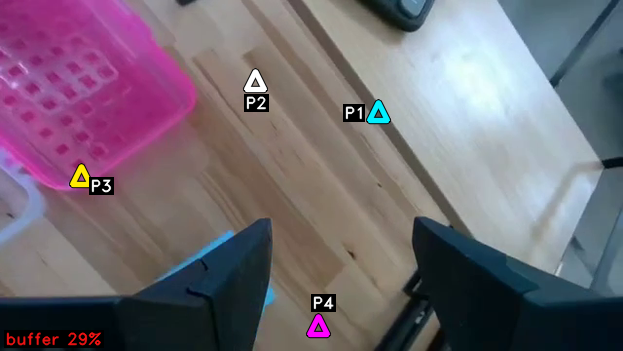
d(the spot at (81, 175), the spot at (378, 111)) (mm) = 243
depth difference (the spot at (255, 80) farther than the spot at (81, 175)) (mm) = 84
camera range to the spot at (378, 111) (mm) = 218
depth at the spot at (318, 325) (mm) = 318
